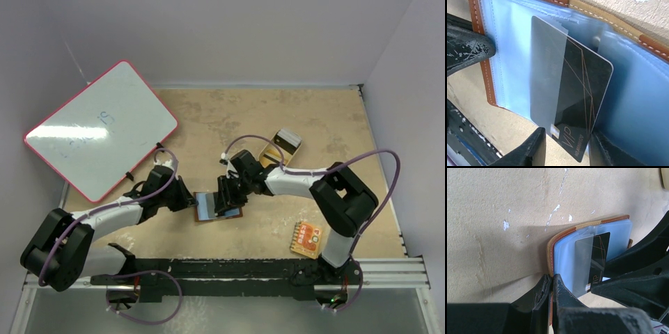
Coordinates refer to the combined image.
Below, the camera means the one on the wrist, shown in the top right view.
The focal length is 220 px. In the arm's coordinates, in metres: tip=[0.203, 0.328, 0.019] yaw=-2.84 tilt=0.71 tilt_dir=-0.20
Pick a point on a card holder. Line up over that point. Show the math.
Card holder: at (666, 115)
Where the gripper would land: (567, 130)
Error right in the image ≈ 0.057 m
Error up in the image ≈ 0.036 m
Image right, in the arm's axes = (cos(yaw), sin(yaw)) = (cos(-2.84), sin(-2.84)) = (-0.955, -0.297)
Image up, in the arm's axes = (-sin(yaw), cos(yaw)) = (0.297, -0.955)
Move = error right × image right + error up × image up = 0.057 × (-0.955, -0.297) + 0.036 × (0.297, -0.955) = (-0.044, -0.051) m
Goal = tip + move = (0.203, 0.328) + (-0.044, -0.051) = (0.159, 0.277) m
Length of the move = √((-0.044)² + (-0.051)²) = 0.067 m
Already lined up (within 0.02 m)? 0.067 ≥ 0.02, so no
